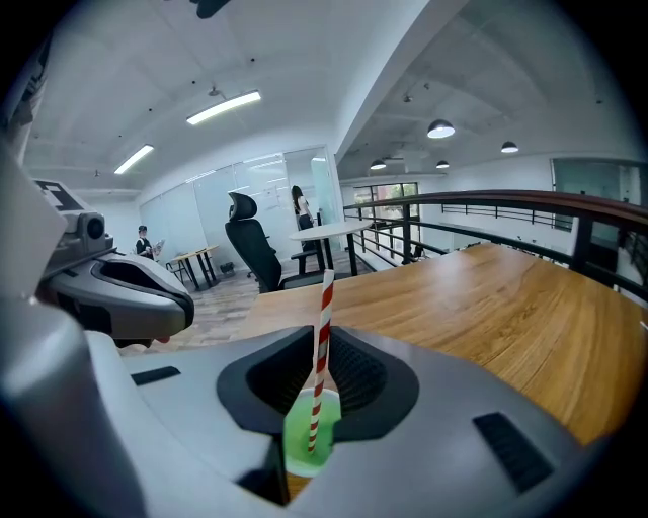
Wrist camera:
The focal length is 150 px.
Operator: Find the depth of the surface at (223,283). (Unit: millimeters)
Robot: 2856 mm
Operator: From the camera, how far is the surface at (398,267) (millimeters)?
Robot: 476 mm
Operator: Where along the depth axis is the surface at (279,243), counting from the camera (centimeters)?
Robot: 344.8 cm
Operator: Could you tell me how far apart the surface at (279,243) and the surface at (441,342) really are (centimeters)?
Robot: 348.3 cm
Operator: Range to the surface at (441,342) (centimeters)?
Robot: 19.2 cm
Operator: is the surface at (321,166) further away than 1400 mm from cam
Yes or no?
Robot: yes
